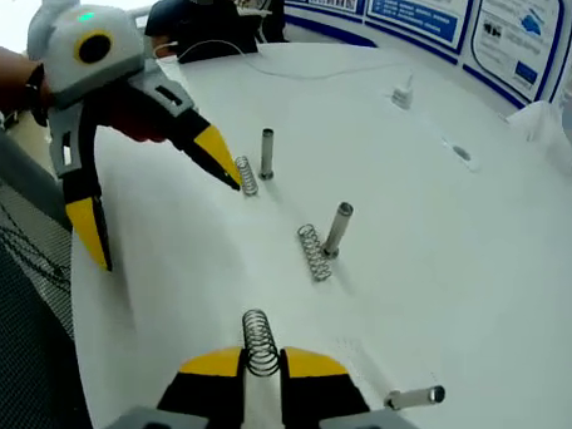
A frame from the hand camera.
point (299, 302) camera distance: 0.201 m
dist point (203, 222) to point (474, 107): 0.885 m
point (279, 8) camera distance: 1.912 m
point (370, 138)/point (453, 225) closer to camera: Point (453, 225)
